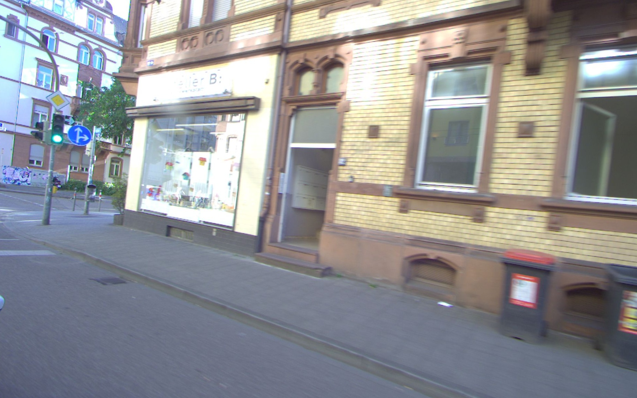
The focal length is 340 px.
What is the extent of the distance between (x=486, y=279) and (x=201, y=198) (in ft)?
23.6

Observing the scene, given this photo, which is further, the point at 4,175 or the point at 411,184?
the point at 4,175

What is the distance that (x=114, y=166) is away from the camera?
4329 cm

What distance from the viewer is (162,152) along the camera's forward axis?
10.7 metres

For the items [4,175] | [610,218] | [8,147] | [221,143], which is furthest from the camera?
[8,147]

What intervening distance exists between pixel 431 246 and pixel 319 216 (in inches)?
176

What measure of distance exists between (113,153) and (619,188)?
47.6 m

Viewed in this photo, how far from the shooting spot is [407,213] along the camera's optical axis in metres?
5.98

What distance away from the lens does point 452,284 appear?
18.3ft

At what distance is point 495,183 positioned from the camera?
525 centimetres

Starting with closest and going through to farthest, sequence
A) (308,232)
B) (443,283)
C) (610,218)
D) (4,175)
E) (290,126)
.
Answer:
(610,218) → (443,283) → (290,126) → (308,232) → (4,175)

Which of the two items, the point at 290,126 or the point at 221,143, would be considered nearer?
the point at 290,126

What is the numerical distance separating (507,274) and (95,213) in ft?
58.3

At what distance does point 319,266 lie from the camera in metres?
6.53

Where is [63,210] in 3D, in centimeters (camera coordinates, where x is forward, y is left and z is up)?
(1635, 1199, -54)

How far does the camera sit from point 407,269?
5847mm

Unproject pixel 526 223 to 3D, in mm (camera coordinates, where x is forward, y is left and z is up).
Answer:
(5023, -3095, -353)

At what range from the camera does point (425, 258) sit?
18.8 feet

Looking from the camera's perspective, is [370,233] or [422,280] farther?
[370,233]

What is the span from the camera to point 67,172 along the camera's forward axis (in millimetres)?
38749

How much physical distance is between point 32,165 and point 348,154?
42656mm

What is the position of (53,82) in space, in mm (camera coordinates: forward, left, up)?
(37242, 28008, 11832)

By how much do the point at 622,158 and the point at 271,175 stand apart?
8.76 metres
